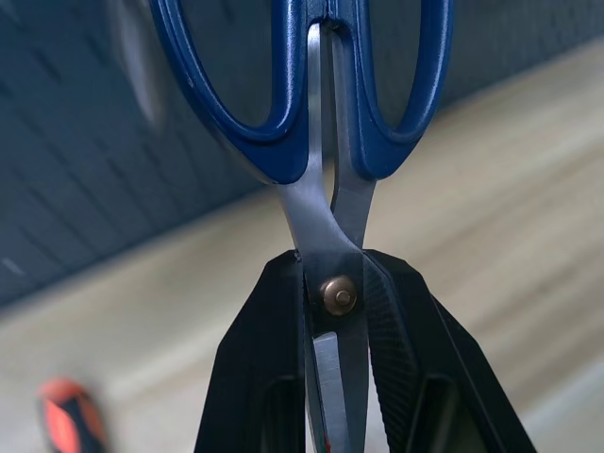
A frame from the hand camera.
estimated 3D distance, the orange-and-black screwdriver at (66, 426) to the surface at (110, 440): 3 centimetres
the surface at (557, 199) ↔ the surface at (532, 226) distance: 4 centimetres
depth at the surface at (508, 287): 26 centimetres
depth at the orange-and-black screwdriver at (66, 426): 23 centimetres
